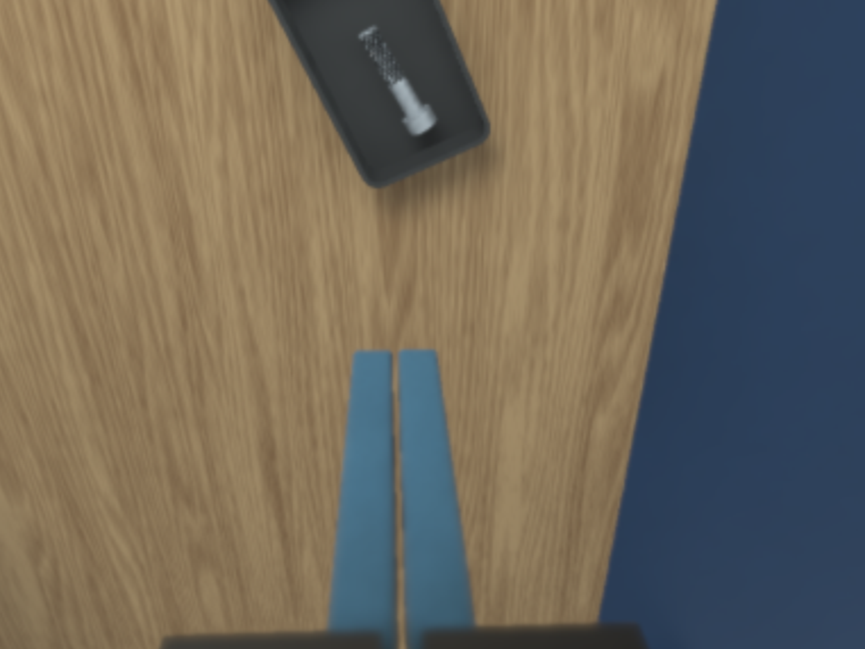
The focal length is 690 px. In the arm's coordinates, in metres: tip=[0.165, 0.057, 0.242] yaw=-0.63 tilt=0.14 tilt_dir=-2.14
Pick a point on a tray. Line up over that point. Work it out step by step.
Tray: at (405, 21)
Where the gripper would land: (383, 50)
Offset right in the picture ≈ 0.010 m
Offset up in the picture ≈ 0.011 m
Picture right, in the arm's axes = (cos(yaw), sin(yaw)) = (cos(-0.63), sin(-0.63)) = (0.808, -0.589)
Picture up, in the arm's axes = (-sin(yaw), cos(yaw)) = (0.589, 0.808)
Move = offset right × picture right + offset up × picture up = 0.010 × (0.808, -0.589) + 0.011 × (0.589, 0.808) = (0.015, 0.003) m
New position = tip + move = (0.165, 0.057) + (0.015, 0.003) = (0.180, 0.060) m
Length of the move = √(0.015² + 0.003²) = 0.015 m
Lined up already (within 0.02 m)? 0.015 < 0.02, so yes
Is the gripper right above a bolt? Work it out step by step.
Bolt: at (398, 85)
Where the gripper would land: (383, 50)
Offset right in the picture ≈ 0.007 m
Offset up in the picture ≈ -0.016 m
Picture right, in the arm's axes = (cos(yaw), sin(yaw)) = (cos(-0.63), sin(-0.63)) = (0.808, -0.589)
Picture up, in the arm's axes = (-sin(yaw), cos(yaw)) = (0.589, 0.808)
Move = offset right × picture right + offset up × picture up = 0.007 × (0.808, -0.589) + (-0.016) × (0.589, 0.808) = (-0.004, -0.017) m
New position = tip + move = (0.165, 0.057) + (-0.004, -0.017) = (0.161, 0.040) m
Length of the move = √((-0.004)² + (-0.017)²) = 0.017 m
Lined up (within 0.02 m)? 0.017 < 0.02, so yes
